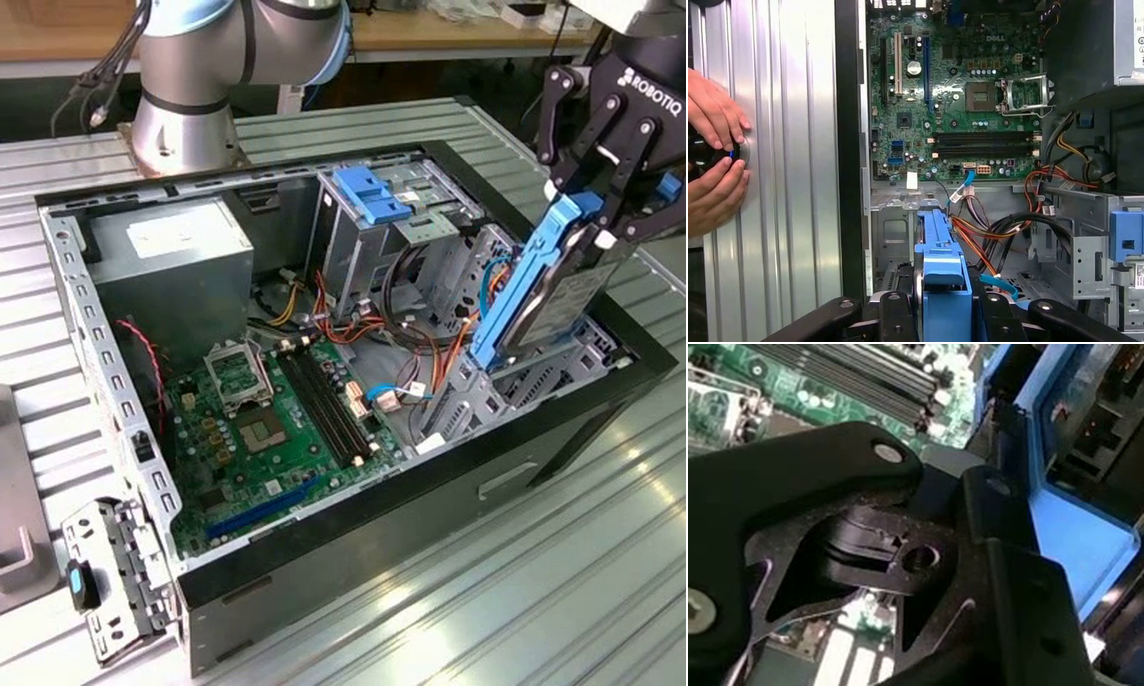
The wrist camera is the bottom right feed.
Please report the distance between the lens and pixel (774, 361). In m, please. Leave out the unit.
0.416
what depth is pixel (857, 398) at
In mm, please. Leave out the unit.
416
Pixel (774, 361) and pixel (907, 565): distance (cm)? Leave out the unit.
33.2
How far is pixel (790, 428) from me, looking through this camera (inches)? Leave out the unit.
17.1
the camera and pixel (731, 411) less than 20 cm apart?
Nope
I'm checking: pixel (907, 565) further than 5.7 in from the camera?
Nope
